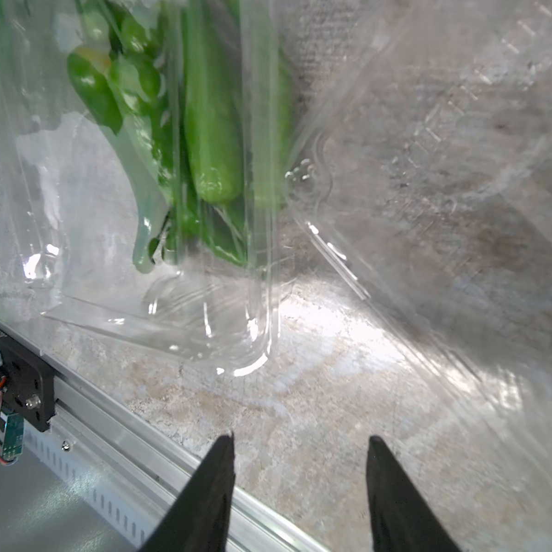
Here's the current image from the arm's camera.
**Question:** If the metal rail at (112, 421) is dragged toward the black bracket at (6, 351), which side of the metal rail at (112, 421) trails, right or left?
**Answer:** Right

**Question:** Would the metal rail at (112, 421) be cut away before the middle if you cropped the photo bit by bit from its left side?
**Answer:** Yes

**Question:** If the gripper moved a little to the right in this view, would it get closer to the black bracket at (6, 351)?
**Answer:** No

